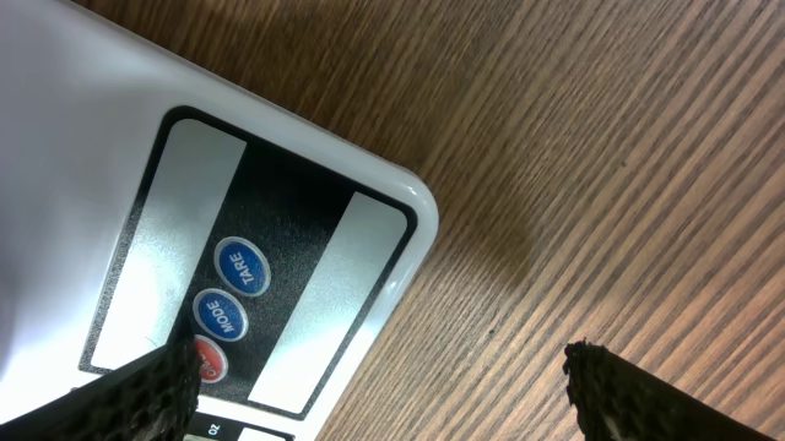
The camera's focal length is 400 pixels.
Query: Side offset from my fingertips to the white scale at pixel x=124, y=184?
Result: left 52 mm
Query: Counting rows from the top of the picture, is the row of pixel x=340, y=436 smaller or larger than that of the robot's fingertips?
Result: larger
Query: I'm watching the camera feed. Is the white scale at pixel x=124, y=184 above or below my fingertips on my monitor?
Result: above
